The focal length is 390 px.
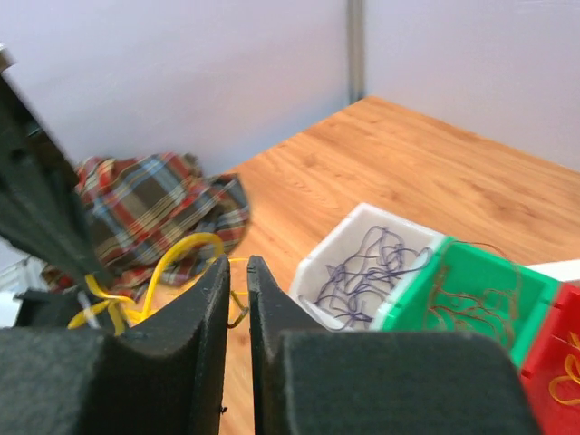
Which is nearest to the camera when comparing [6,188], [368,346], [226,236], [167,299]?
[368,346]

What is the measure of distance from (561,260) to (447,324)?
0.19 metres

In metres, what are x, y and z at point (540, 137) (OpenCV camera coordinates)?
(0.417, -0.134, 0.685)

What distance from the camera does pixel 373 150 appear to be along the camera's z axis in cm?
77.8

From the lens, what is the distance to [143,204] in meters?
0.57

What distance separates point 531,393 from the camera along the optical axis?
41.7 centimetres

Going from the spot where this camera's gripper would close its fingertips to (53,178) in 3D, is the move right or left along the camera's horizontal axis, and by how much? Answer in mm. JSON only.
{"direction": "left", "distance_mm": 119}

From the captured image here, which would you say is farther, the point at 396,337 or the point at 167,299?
the point at 167,299

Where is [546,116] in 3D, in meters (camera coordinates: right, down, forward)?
(0.412, -0.163, 0.659)

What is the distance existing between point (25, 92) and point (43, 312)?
13.71 inches

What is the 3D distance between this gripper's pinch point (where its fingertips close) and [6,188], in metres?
0.13

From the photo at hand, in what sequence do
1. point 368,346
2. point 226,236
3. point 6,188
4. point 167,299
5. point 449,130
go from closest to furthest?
point 368,346
point 6,188
point 167,299
point 226,236
point 449,130

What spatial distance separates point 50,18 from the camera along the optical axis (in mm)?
519

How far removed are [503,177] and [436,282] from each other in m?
0.30

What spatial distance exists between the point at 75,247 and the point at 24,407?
0.19 metres

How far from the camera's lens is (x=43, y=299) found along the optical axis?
1.315 ft

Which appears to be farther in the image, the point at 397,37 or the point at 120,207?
the point at 397,37

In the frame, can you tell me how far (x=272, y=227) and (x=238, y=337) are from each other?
206 millimetres

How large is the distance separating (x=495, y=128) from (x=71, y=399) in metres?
0.83

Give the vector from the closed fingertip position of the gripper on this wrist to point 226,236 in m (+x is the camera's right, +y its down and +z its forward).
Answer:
(-0.084, 0.012, 0.467)

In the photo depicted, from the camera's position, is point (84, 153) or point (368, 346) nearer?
point (368, 346)

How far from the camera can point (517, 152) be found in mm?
719

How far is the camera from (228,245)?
0.61 metres

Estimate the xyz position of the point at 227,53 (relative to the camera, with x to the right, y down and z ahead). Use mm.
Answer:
(-116, -305, 715)

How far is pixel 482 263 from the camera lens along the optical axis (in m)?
0.47

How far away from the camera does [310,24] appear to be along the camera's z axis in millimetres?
794

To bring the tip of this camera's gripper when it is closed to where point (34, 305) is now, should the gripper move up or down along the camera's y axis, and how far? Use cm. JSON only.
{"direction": "down", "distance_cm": 7.6}
